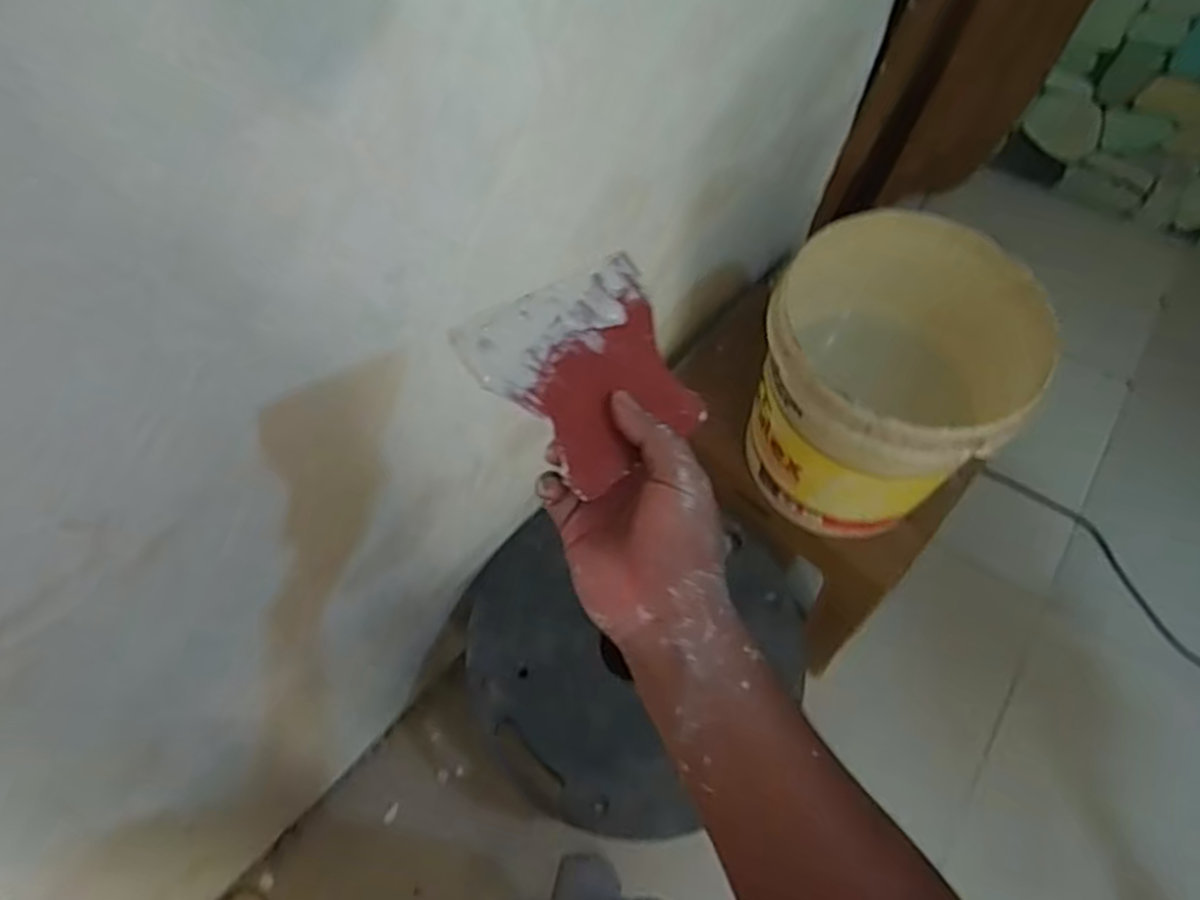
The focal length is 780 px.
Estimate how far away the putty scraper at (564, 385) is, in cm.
41.6
